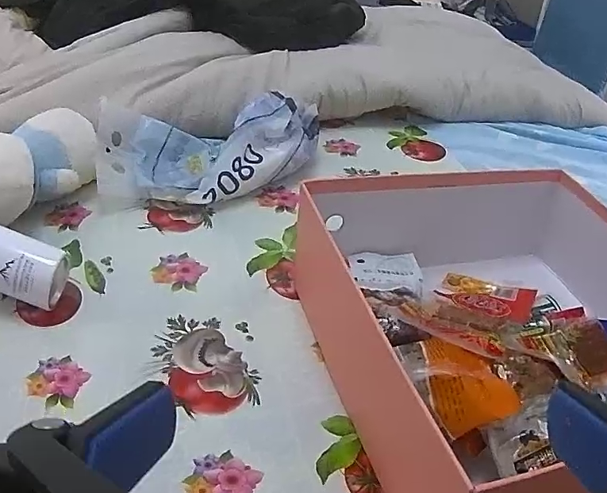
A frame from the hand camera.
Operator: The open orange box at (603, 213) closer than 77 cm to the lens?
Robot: yep
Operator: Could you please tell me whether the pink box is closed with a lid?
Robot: No, the pink box is open at the top.
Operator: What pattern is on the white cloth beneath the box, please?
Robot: Flowers, tomatoes, mushrooms and leaves
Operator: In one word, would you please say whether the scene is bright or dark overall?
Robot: Bright
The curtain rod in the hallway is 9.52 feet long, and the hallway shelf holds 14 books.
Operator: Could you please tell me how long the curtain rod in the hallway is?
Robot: The curtain rod in the hallway is 9.52 feet long.
